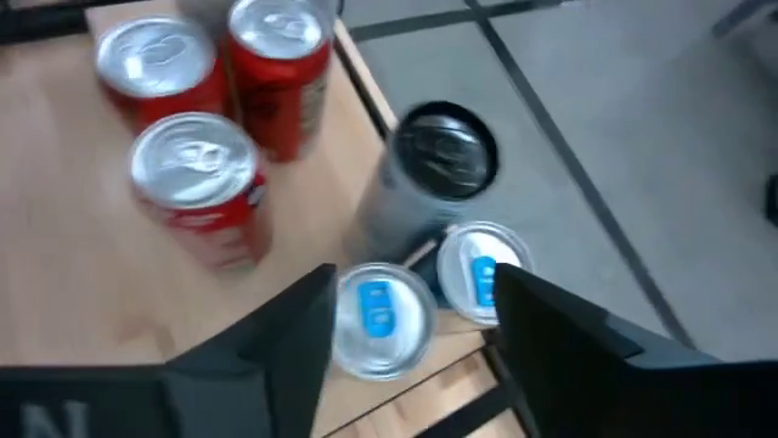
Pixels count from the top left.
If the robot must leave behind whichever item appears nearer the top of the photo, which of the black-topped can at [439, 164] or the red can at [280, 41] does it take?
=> the black-topped can
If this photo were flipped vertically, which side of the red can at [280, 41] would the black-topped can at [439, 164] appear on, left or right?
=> right
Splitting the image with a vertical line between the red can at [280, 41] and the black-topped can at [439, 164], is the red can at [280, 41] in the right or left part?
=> left
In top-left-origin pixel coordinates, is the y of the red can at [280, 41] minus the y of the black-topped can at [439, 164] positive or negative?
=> negative
